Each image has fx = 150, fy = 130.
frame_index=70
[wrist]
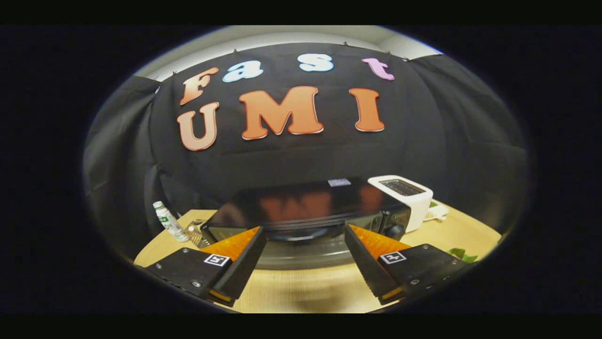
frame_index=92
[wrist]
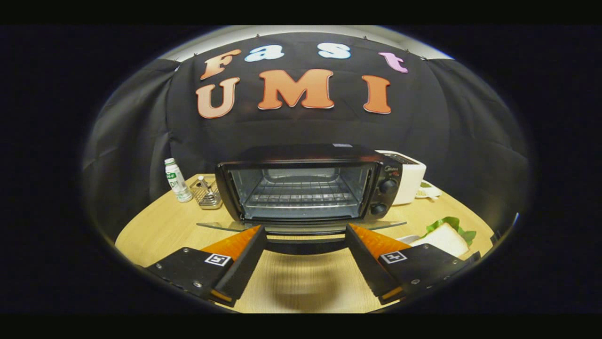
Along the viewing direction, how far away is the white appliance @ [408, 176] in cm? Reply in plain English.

Roughly 36.5 cm.

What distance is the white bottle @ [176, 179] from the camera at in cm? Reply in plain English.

Somewhere near 42.1 cm.

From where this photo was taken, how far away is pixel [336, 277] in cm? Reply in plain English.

The camera is 21.5 cm from pixel [336, 277].

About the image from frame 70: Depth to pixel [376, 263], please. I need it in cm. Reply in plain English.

I'd say 7.4 cm.

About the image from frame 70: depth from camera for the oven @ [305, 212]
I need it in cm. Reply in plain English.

26.4 cm from the camera.

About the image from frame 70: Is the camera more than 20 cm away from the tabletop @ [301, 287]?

Yes.

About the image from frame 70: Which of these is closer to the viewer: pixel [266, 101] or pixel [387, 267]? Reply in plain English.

It's pixel [387, 267].

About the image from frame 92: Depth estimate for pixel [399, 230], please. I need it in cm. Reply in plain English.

Roughly 32.3 cm from the viewpoint.

